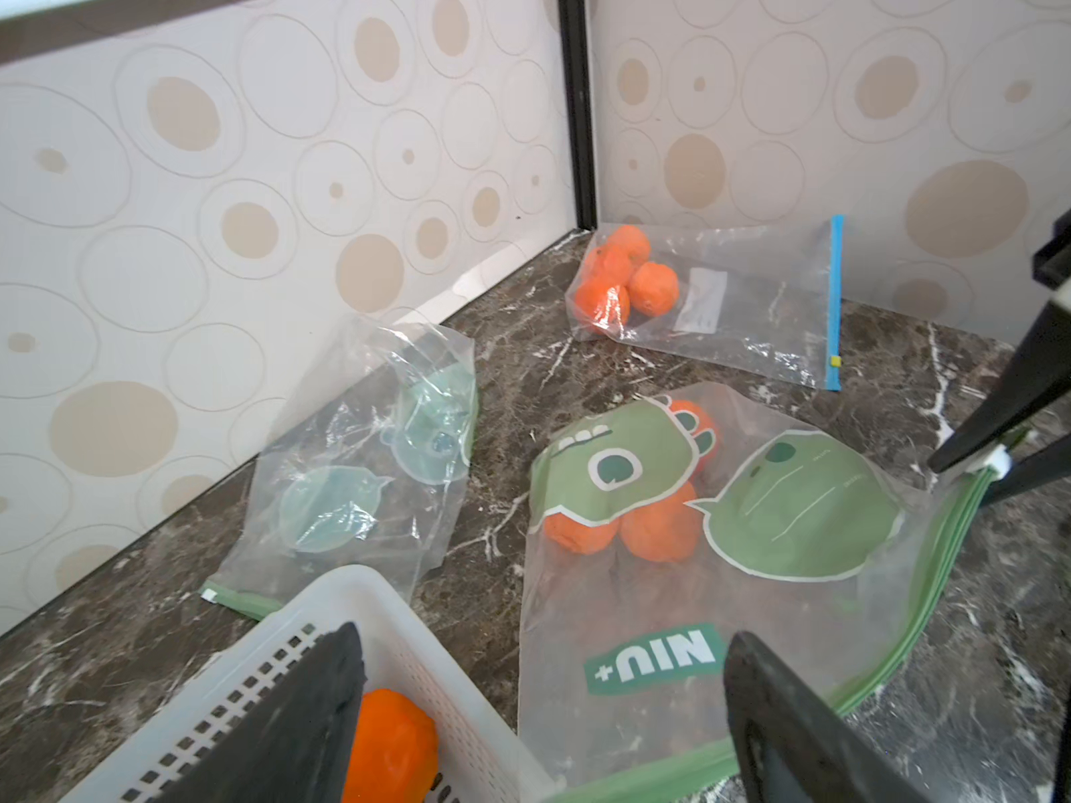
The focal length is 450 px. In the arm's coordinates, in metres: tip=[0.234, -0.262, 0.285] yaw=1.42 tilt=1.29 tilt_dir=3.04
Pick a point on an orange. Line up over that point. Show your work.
Orange: pixel (586, 539)
Where the gripper would land: below the picture
Offset right in the picture: about 0.004 m
Offset up in the picture: about 0.153 m
Picture right, in the arm's axes = (cos(yaw), sin(yaw)) = (cos(1.42), sin(1.42)) = (0.150, 0.989)
Picture up, in the arm's axes = (-sin(yaw), cos(yaw)) = (-0.989, 0.150)
Move = offset right * picture right + offset up * picture up = 0.004 * (0.150, 0.989) + 0.153 * (-0.989, 0.150) = (-0.151, 0.027) m
New position = tip + move = (0.234, -0.262) + (-0.151, 0.027) = (0.083, -0.235) m
Length of the move = sqrt((-0.151)^2 + 0.027^2) = 0.153 m
Lined up before moving (within 0.02 m)? 0.153 >= 0.02, so no
